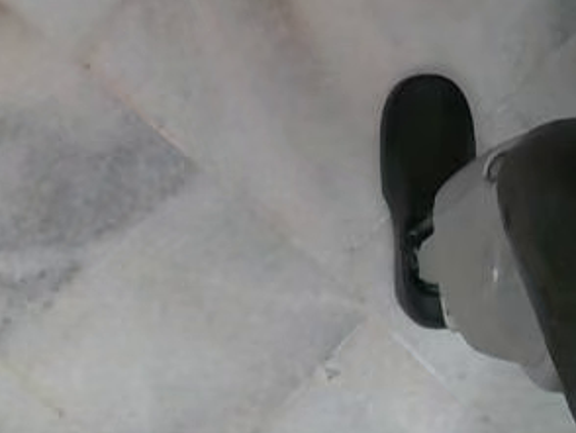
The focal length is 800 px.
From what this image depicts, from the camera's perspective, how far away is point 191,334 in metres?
0.647

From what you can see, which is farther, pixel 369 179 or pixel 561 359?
pixel 369 179

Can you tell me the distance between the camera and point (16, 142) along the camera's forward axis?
627mm

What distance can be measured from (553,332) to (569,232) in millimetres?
13

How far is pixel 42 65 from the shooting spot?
61.5 cm

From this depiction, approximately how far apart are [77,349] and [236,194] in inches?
7.24

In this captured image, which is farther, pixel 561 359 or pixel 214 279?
pixel 214 279

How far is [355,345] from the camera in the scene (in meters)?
0.645

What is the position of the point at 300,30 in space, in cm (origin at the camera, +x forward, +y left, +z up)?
(60.6, -1.0, 14.3)

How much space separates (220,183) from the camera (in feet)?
2.056

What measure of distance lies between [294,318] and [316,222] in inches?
3.06

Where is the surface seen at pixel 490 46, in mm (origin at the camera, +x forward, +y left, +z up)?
(605, -150, 128)

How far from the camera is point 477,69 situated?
0.609 metres

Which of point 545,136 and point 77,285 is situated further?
point 77,285

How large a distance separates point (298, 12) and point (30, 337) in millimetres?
342

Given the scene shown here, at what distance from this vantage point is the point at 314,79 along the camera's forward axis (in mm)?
612

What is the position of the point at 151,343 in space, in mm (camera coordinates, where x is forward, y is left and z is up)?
(650, 110, -102)

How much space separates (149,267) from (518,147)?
55.3cm

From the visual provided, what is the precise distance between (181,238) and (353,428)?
20.0 centimetres

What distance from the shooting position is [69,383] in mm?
659

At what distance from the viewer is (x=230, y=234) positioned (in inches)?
24.92
